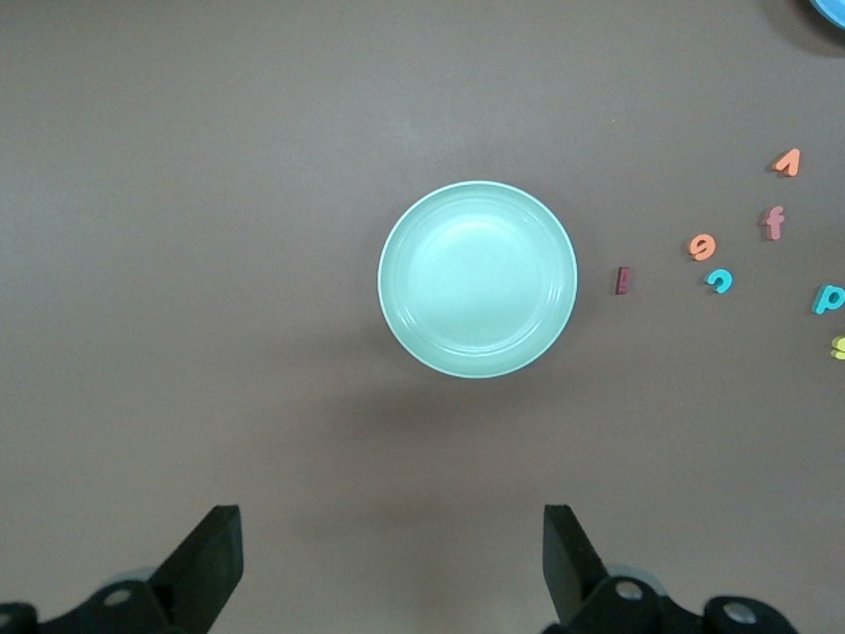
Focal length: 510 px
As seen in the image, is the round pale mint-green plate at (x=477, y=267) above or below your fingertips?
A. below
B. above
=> B. above
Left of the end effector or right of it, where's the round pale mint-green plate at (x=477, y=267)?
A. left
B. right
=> B. right
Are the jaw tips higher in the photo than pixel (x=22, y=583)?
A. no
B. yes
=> B. yes
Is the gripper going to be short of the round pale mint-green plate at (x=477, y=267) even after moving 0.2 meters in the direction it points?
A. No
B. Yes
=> B. Yes
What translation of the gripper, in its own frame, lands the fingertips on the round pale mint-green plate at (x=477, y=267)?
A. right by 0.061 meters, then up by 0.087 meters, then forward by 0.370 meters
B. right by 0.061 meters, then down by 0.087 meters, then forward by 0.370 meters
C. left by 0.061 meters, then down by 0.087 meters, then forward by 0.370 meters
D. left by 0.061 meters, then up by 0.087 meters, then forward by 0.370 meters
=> A. right by 0.061 meters, then up by 0.087 meters, then forward by 0.370 meters
